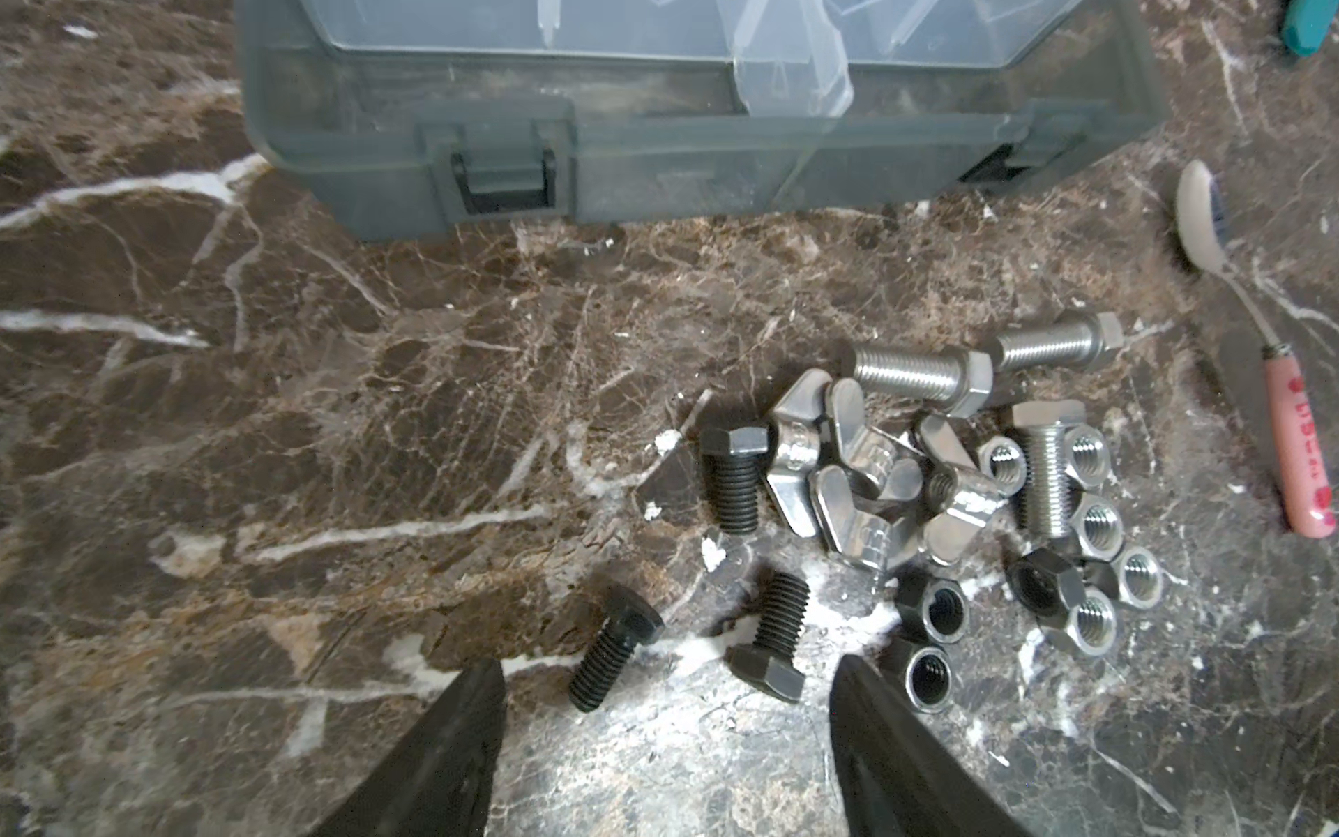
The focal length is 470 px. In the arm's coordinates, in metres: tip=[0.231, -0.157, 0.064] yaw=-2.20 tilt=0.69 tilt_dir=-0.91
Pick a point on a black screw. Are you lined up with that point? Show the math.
Black screw: at (634, 623)
Spot straight below the gripper: (625, 634)
Error right in the picture ≈ 0.002 m
Error up in the picture ≈ 0.003 m
Picture right, in the arm's axes = (cos(yaw), sin(yaw)) = (cos(-2.20), sin(-2.20)) = (-0.589, -0.808)
Picture up, in the arm's axes = (-sin(yaw), cos(yaw)) = (0.808, -0.589)
Move = error right * picture right + error up * picture up = 0.002 * (-0.589, -0.808) + 0.003 * (0.808, -0.589) = (0.001, -0.003) m
Goal = tip + move = (0.231, -0.157) + (0.001, -0.003) = (0.232, -0.160) m
Distance to move = sqrt(0.001^2 + (-0.003)^2) = 0.003 m
Lined up (within 0.02 m)? 0.003 < 0.02, so yes
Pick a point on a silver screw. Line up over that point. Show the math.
Silver screw: at (1085, 338)
Spot straight below the gripper: (625, 634)
Error right in the picture ≈ 0.186 m
Error up in the picture ≈ 0.097 m
Picture right, in the arm's axes = (cos(yaw), sin(yaw)) = (cos(-2.20), sin(-2.20)) = (-0.589, -0.808)
Picture up, in the arm's axes = (-sin(yaw), cos(yaw)) = (0.808, -0.589)
Move = error right * picture right + error up * picture up = 0.186 * (-0.589, -0.808) + 0.097 * (0.808, -0.589) = (-0.031, -0.207) m
Goal = tip + move = (0.231, -0.157) + (-0.031, -0.207) = (0.200, -0.364) m
Distance to move = sqrt((-0.031)^2 + (-0.207)^2) = 0.209 m
Lined up to begin with (within 0.02 m)? 0.209 >= 0.02, so no
